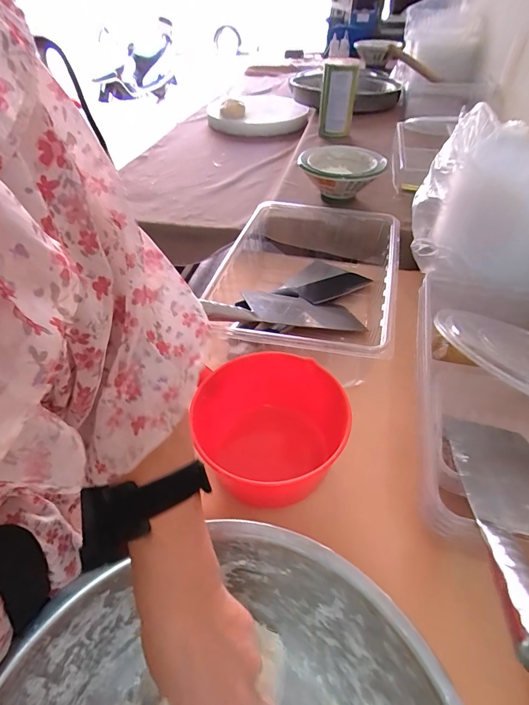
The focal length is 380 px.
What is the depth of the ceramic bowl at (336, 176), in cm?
85.7
